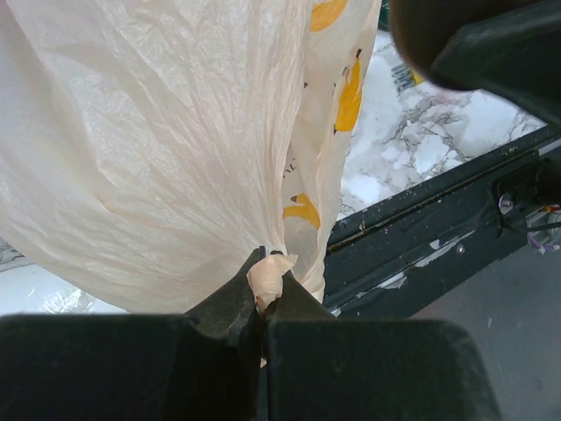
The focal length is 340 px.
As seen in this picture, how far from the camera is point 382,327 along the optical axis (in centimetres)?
3.2

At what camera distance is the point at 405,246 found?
0.41 m

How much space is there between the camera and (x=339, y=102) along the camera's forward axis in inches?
9.32

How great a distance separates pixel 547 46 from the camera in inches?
3.49

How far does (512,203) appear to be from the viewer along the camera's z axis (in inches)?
18.65

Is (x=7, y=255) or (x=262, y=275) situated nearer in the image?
(x=262, y=275)

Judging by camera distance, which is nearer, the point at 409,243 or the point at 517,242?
the point at 409,243

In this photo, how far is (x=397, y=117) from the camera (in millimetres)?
385

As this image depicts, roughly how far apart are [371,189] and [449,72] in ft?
0.94

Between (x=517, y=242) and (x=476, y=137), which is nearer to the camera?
(x=476, y=137)

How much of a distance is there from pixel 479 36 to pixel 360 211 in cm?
29.7

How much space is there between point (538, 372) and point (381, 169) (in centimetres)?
47.0

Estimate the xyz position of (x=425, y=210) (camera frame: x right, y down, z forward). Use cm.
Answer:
(17.5, -0.5, 42.0)

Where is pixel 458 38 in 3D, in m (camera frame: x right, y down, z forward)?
(0.048, -0.048, 0.093)

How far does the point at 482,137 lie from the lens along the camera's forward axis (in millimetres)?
446

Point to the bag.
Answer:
(158, 149)

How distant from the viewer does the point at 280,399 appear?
0.03 metres

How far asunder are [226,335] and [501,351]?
1.949 ft
